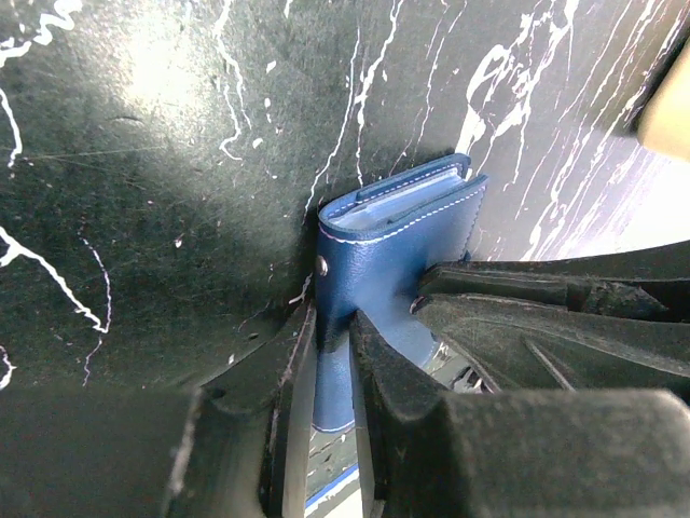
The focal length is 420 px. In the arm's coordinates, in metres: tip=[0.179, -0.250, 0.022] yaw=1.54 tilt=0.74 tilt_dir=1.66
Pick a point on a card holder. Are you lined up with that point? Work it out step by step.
Card holder: at (401, 231)
Going straight down, the gripper lands at: (332, 315)
Gap right in the picture ~ 0.020 m
Gap up in the picture ~ 0.035 m
Picture right, in the arm's axes = (cos(yaw), sin(yaw)) = (cos(1.54), sin(1.54)) = (0.031, 1.000)
Picture up, in the arm's axes = (-sin(yaw), cos(yaw)) = (-1.000, 0.031)
Move = gap right * picture right + gap up * picture up = 0.020 * (0.031, 1.000) + 0.035 * (-1.000, 0.031) = (-0.034, 0.021) m
Target = tip + move = (0.179, -0.250) + (-0.034, 0.021) = (0.145, -0.229) m
Distance to move = sqrt((-0.034)**2 + 0.021**2) = 0.040 m
Lined up (within 0.02 m)? 0.040 >= 0.02, so no
